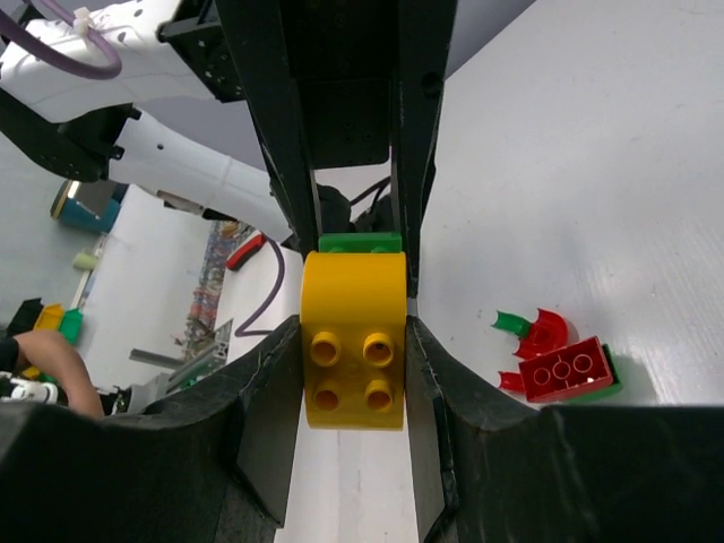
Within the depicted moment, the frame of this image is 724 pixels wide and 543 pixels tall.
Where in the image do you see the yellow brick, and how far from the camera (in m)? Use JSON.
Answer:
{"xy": [352, 339], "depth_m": 0.132}

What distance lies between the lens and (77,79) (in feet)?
1.065

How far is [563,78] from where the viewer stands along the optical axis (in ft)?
1.577

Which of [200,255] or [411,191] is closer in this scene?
[411,191]

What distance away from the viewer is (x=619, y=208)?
378mm

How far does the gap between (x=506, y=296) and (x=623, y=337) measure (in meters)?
0.119

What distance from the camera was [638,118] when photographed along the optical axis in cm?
39.5

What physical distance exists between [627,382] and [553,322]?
72 millimetres

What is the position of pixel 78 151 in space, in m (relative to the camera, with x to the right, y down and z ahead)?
(-0.263, -0.106, 0.396)

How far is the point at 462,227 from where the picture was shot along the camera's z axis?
0.519 meters

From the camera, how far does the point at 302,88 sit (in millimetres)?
179

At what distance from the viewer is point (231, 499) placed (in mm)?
71

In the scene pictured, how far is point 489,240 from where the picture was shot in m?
0.478

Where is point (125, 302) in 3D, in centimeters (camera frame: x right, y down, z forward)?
(-125.7, 17.1, 225.4)

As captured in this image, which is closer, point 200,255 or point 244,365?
point 244,365

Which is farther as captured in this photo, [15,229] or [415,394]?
[15,229]

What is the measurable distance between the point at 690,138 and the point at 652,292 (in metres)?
0.131

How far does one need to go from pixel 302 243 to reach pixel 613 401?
27.9 centimetres
